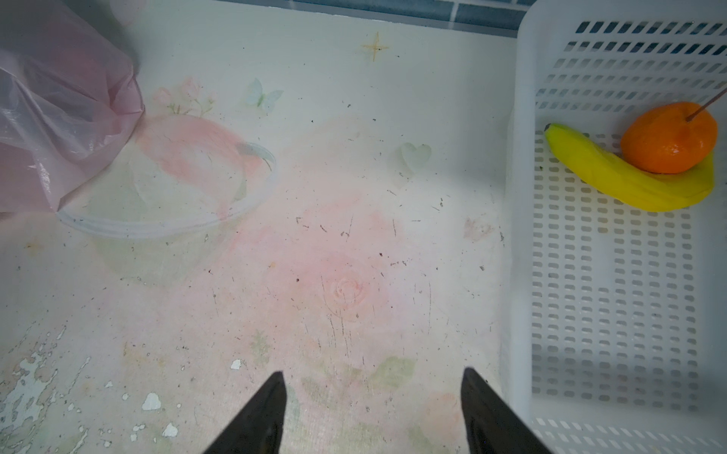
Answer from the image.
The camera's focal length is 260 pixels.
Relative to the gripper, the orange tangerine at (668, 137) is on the right.
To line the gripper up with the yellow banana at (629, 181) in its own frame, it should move 9.5 inches to the right and 1.0 inches up.
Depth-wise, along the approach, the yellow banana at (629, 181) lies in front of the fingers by 6.5 inches.
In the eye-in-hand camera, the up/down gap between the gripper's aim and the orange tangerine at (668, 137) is 2.4 inches up.
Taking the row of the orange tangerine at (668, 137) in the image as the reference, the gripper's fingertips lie below it.
